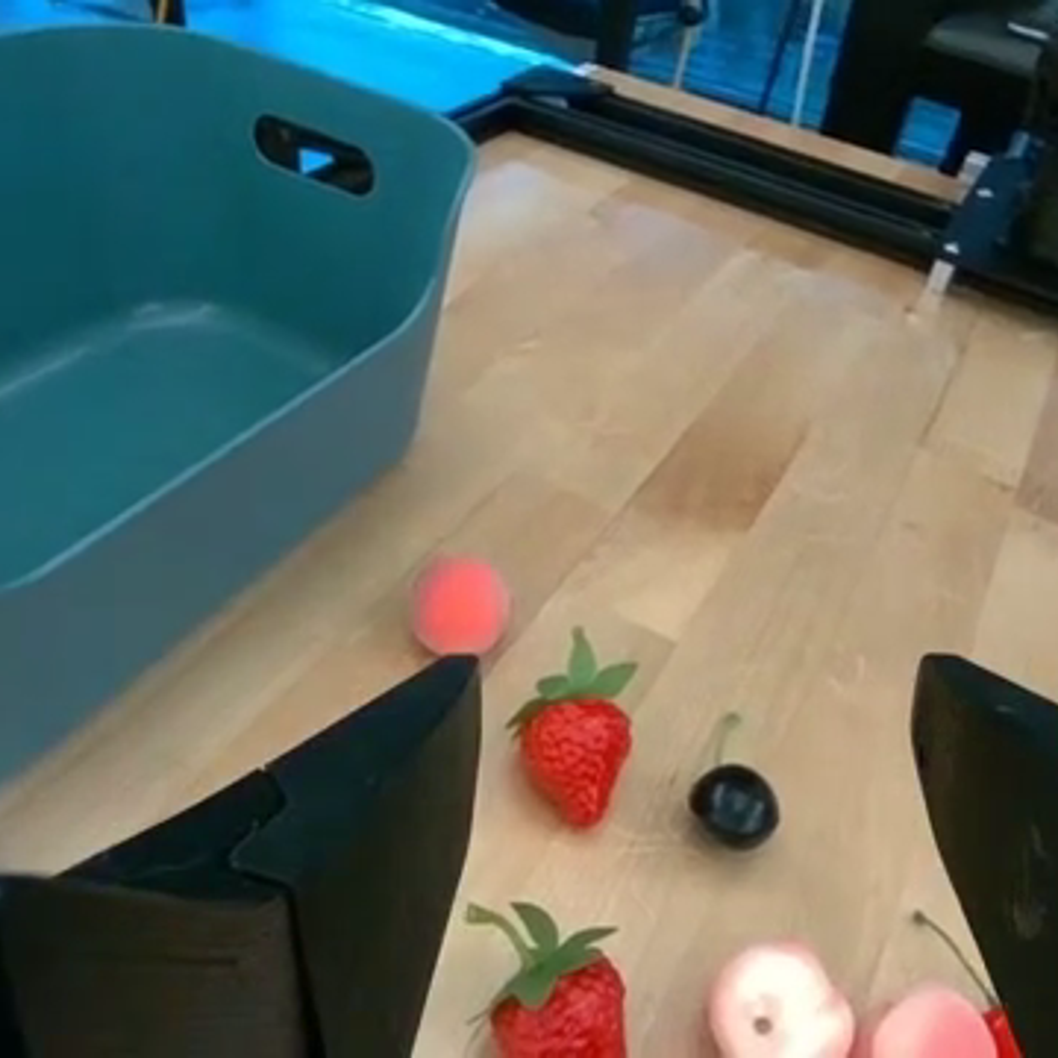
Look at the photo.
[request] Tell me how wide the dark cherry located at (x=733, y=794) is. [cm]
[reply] 2.3 cm
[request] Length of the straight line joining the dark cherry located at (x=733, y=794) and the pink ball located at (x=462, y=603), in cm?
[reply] 10.3 cm
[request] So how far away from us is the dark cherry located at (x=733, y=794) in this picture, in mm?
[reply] 266 mm
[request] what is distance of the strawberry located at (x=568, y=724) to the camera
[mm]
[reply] 268 mm
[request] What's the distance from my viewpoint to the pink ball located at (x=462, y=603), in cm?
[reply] 30.4 cm
